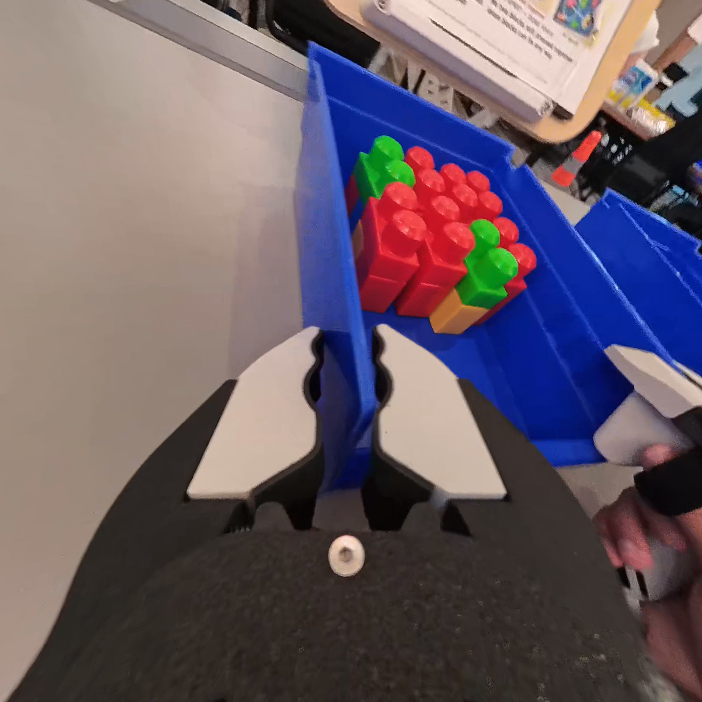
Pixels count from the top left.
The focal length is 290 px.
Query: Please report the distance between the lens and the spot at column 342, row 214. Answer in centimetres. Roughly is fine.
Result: 13
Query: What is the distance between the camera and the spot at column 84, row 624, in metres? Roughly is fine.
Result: 0.04
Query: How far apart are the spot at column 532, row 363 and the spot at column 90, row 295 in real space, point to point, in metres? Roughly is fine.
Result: 0.31
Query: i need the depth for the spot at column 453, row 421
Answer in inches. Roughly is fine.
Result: 3
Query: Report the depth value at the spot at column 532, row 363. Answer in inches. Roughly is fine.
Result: 10
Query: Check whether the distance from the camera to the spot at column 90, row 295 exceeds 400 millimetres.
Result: No
